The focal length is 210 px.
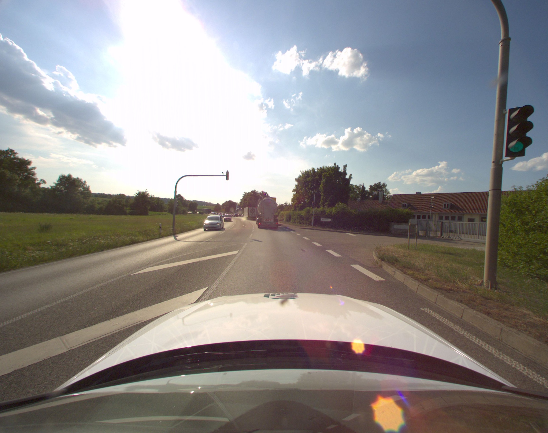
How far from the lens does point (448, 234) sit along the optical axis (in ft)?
75.9

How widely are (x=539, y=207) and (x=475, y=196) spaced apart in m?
52.7

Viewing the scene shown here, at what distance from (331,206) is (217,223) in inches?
711

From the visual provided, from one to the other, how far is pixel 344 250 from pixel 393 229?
1796cm

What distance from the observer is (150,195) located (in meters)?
78.7

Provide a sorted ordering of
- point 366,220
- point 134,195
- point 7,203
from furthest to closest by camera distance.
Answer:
1. point 134,195
2. point 7,203
3. point 366,220

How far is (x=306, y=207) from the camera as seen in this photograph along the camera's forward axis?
1475 inches

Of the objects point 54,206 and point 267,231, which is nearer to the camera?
point 267,231

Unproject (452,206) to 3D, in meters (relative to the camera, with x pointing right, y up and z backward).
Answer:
(37.21, 1.94, -43.61)

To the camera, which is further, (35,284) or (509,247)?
(509,247)

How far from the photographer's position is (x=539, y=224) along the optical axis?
4.54 metres

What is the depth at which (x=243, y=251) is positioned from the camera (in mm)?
8891

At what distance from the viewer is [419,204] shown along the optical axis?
48369mm

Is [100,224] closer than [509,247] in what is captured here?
No

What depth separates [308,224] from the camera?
95.5 feet

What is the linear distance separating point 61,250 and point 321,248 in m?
11.0

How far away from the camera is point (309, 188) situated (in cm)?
3661

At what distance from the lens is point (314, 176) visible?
37.3 m

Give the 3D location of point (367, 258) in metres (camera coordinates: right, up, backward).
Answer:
(3.15, -1.49, -7.23)

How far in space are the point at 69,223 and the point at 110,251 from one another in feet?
36.3

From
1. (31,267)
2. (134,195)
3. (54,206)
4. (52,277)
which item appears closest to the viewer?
(52,277)

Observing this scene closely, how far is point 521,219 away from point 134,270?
1088 cm

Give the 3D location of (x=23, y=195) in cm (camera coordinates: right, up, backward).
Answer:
(-4791, 375, -3871)
